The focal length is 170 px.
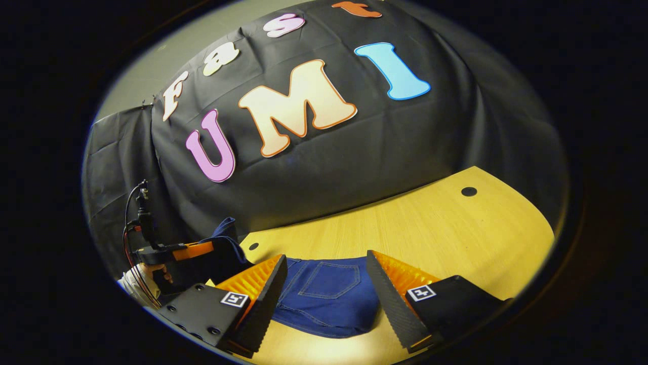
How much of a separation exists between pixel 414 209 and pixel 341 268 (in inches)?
11.35

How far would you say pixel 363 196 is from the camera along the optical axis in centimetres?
56.2

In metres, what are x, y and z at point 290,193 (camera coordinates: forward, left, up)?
(0.602, 0.131, -0.032)

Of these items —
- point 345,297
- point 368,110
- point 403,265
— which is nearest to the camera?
point 403,265

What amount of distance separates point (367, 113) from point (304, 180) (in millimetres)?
335

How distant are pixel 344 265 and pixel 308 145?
41.2 centimetres

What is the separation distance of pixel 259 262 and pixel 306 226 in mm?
258

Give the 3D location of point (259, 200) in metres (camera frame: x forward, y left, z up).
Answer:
(0.642, 0.274, -0.067)

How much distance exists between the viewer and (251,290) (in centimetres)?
7.8

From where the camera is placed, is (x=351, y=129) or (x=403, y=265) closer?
(x=403, y=265)

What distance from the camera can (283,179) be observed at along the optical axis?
1.886 feet

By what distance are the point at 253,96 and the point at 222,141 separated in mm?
226

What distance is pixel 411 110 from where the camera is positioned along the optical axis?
404 millimetres

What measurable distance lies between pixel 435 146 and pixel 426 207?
234 mm

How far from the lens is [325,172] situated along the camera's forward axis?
21.25 inches

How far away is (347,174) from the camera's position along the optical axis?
53.2 cm

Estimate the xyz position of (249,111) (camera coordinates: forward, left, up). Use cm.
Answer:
(48.6, 27.7, 31.0)

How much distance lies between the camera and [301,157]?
0.528 m

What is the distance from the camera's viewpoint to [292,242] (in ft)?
1.871

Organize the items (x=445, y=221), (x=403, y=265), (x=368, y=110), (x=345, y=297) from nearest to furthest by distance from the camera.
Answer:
(x=403, y=265) < (x=345, y=297) < (x=445, y=221) < (x=368, y=110)

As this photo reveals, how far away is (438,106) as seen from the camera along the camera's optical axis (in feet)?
1.217

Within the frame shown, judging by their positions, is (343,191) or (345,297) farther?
(343,191)
